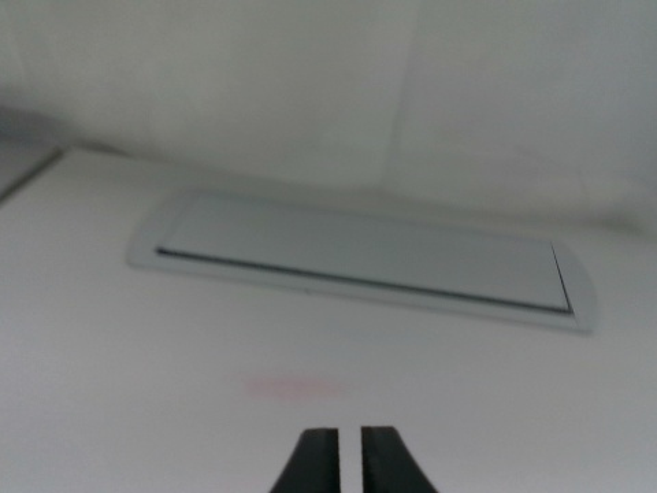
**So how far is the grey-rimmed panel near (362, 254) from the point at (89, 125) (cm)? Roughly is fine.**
Looks like 28cm.

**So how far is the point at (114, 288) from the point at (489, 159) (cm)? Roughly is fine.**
Looks like 30cm.

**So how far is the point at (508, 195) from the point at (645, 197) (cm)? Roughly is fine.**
Looks like 11cm.

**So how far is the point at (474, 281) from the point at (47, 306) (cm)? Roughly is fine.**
Looks like 27cm.

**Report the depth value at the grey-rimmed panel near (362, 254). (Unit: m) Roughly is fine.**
Roughly 0.44m.

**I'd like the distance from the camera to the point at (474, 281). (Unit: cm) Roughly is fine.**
Somewhere near 42cm.

